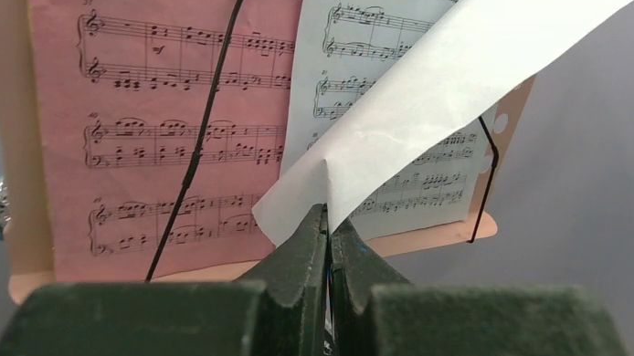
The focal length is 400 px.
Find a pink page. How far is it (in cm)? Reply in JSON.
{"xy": [130, 5], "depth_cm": 18.8}
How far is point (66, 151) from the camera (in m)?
0.197
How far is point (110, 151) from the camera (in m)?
0.207
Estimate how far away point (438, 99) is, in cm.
14.3
